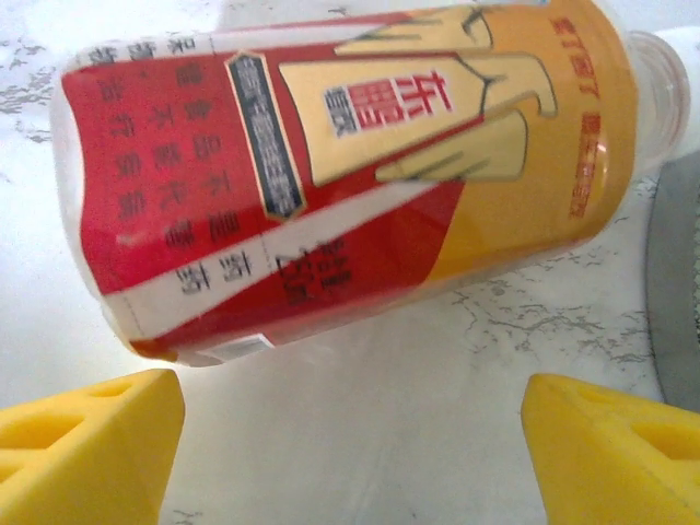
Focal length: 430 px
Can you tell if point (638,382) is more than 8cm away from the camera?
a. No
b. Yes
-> b
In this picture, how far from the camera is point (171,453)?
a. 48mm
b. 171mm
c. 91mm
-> c
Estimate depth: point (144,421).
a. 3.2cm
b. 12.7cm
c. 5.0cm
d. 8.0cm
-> d
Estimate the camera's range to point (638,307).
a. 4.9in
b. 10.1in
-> a
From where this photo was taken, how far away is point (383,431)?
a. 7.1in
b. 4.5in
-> b
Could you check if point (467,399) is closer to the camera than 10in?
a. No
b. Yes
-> b
